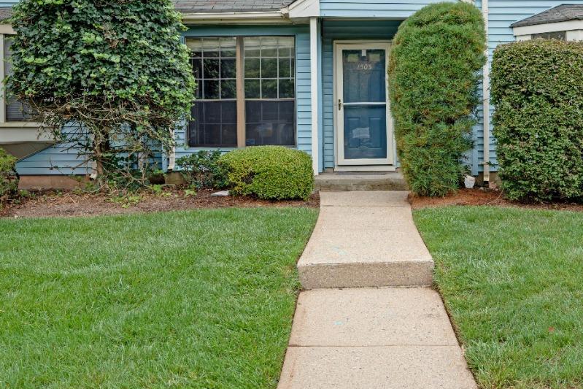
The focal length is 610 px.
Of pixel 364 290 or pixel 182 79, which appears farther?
pixel 182 79

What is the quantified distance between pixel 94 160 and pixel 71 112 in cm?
70

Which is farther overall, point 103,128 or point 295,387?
point 103,128

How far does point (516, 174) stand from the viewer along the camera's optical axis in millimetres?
7050

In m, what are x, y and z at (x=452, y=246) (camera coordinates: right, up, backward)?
(1.42, -0.45, -5.32)

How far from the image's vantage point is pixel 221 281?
4.63 metres

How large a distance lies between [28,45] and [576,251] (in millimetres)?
6930

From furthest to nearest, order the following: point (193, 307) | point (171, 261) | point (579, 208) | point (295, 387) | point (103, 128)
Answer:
1. point (103, 128)
2. point (579, 208)
3. point (171, 261)
4. point (193, 307)
5. point (295, 387)

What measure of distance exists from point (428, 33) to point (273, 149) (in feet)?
8.45

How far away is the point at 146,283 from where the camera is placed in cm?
468

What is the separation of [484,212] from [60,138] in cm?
551

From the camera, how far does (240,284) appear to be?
4.63 meters

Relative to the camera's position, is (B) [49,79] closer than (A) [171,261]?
No

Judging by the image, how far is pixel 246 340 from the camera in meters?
3.62

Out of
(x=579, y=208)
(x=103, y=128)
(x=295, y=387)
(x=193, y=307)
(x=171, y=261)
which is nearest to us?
(x=295, y=387)

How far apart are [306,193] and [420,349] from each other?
459 cm

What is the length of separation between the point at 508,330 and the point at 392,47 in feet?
18.3

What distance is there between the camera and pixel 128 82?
26.1 feet

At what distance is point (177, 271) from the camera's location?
4.91 m

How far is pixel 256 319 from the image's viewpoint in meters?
3.93

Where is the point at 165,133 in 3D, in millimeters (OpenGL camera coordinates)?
(-1697, 844, -8543)

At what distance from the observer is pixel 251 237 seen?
5.85m

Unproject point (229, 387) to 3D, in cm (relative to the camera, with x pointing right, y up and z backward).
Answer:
(-28, -91, -307)
